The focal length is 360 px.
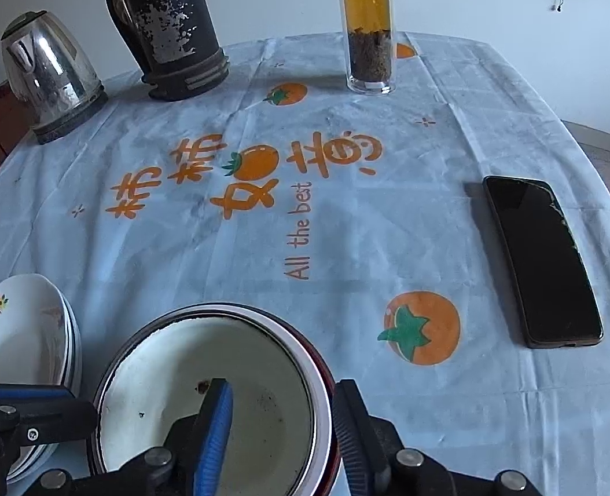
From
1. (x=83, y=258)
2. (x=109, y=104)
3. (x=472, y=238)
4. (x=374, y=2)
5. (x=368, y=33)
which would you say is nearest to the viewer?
(x=472, y=238)

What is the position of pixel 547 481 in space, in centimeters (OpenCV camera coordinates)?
(15.1, 13.1, 14.2)

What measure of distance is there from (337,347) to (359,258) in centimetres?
7.0

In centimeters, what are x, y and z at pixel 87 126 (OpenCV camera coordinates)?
(-35.7, -21.8, 49.2)

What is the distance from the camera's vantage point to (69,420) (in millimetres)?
109

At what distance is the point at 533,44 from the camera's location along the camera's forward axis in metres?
1.207

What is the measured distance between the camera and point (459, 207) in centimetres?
27.8

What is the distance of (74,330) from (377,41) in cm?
42.0

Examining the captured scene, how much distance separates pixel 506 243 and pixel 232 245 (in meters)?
0.214

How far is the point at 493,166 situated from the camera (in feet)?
1.010

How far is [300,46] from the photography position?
1.804ft

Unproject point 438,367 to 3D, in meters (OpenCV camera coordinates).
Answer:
(0.084, 0.071, 0.199)

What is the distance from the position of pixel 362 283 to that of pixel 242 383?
0.111 m

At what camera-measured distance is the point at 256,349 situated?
0.515ft

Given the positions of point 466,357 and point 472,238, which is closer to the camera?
point 466,357

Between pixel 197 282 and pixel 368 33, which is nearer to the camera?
pixel 197 282

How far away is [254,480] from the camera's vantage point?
14.3 cm

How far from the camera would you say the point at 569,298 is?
208 mm

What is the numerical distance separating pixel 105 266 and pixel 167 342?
16.4 cm

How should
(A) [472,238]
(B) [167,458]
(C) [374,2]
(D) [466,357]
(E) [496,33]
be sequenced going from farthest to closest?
(E) [496,33] > (C) [374,2] > (A) [472,238] > (D) [466,357] > (B) [167,458]

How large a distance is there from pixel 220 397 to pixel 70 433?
0.245ft

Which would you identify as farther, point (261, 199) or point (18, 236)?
point (18, 236)

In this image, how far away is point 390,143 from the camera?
1.109 ft
